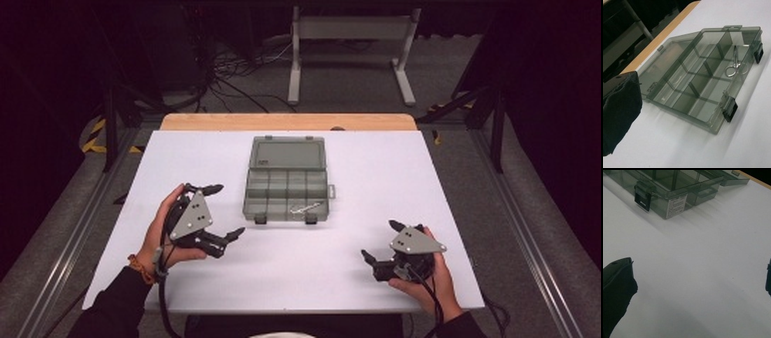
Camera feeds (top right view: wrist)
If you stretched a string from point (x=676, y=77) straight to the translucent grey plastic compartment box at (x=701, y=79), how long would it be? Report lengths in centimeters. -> About 6.6 cm.
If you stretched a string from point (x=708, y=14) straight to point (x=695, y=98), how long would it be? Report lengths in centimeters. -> About 33.2 cm.
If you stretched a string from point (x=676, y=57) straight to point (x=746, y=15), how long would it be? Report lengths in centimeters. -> About 20.9 cm.
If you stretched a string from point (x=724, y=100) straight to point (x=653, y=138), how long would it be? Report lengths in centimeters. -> About 13.5 cm.
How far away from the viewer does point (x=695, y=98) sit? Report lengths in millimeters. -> About 258 mm.
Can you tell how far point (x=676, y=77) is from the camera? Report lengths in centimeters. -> About 30.7 cm.
